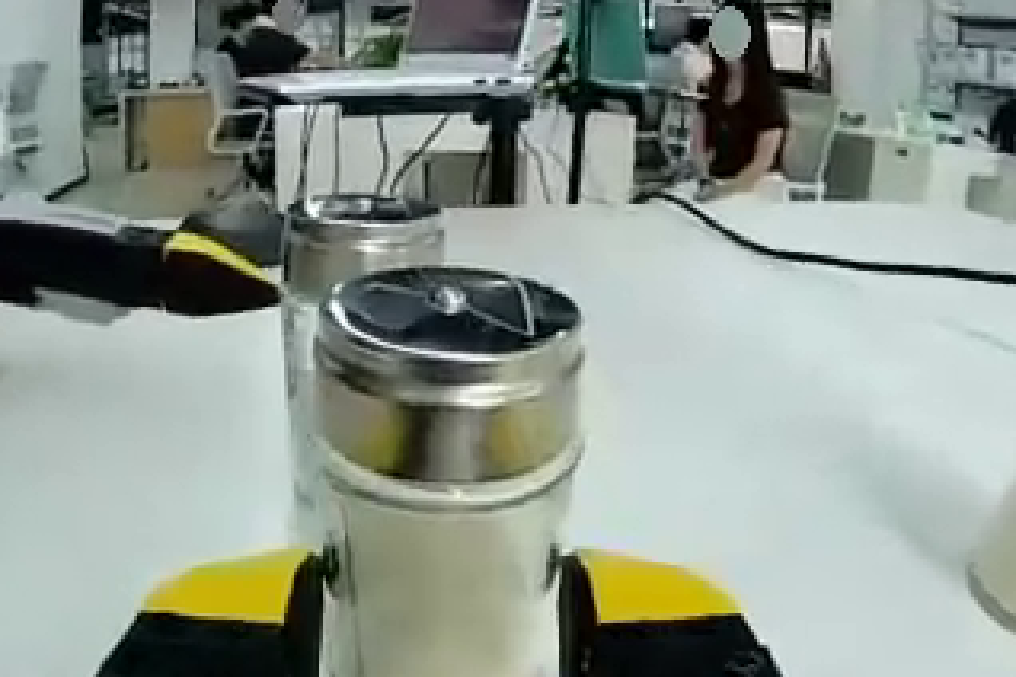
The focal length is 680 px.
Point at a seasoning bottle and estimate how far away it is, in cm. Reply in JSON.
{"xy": [452, 368], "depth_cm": 9.4}
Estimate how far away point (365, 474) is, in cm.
10.0
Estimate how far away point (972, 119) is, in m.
3.915
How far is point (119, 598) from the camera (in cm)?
14.7
